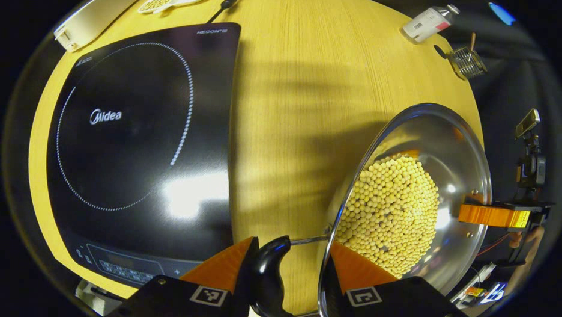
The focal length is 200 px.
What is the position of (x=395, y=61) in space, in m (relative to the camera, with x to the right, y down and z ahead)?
(0.207, -0.202, 0.261)

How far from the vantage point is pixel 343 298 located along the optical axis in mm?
59

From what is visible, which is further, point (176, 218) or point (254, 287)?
point (176, 218)

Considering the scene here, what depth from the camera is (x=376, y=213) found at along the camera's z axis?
171 millimetres

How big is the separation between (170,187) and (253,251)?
0.095 m

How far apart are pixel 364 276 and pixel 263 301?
0.060 meters

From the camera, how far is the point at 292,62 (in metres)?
0.225

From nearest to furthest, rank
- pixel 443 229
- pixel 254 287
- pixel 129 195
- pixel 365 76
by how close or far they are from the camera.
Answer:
pixel 254 287 → pixel 129 195 → pixel 443 229 → pixel 365 76

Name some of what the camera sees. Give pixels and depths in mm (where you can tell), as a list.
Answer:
- black induction cooktop (138, 134): 143 mm
- white box (96, 14)
- power cord (231, 0)
- bottle (427, 24)
- small wire basket (466, 61)
- steel pot (456, 147)

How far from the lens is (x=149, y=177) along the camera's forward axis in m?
0.144

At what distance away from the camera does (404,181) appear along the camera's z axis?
0.182m

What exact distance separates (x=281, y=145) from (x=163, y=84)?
148 mm

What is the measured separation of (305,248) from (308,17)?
0.392 m

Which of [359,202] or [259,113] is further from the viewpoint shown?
[259,113]

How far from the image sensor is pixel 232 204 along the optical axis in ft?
0.642

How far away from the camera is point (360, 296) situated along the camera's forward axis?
0.055 metres

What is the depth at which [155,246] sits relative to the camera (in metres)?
0.139

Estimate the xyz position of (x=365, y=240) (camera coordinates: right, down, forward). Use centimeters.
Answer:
(8.5, 9.4, 16.4)
